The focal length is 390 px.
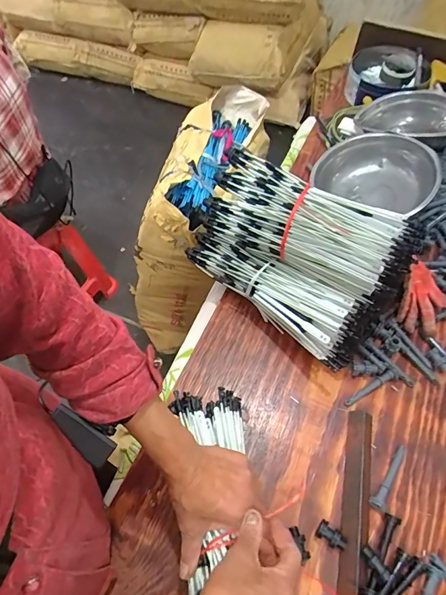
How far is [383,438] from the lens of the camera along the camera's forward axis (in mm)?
587

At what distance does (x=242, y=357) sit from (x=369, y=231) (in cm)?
27.7

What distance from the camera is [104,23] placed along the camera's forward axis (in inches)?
90.29

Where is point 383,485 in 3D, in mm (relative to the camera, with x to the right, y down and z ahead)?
(223, 262, 541)

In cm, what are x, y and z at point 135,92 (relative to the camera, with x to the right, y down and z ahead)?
(-57.8, -135.8, 256.8)

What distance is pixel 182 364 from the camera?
2.151 feet

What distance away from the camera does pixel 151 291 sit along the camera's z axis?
1179mm

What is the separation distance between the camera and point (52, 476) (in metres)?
0.35

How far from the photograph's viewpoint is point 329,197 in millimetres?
575

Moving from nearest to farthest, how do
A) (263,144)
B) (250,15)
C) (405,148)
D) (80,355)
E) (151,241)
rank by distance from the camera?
(80,355)
(405,148)
(151,241)
(263,144)
(250,15)

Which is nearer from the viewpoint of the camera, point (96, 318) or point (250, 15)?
point (96, 318)

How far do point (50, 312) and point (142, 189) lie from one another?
170.7 centimetres

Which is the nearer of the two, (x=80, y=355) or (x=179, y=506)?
(x=80, y=355)

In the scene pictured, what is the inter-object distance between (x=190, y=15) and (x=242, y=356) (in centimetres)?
217.4

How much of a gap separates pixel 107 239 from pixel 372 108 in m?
1.28

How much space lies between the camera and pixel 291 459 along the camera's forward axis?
1.852 ft

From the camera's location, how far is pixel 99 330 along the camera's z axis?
0.36 metres

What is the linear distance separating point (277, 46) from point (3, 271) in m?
2.18

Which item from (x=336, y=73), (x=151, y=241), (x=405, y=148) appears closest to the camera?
(x=405, y=148)

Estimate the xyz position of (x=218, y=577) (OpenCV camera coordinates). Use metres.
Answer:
(-0.004, 0.235, 0.326)

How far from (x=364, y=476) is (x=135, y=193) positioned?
1.67m

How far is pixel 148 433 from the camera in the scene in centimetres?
39.1

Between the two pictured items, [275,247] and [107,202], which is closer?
[275,247]
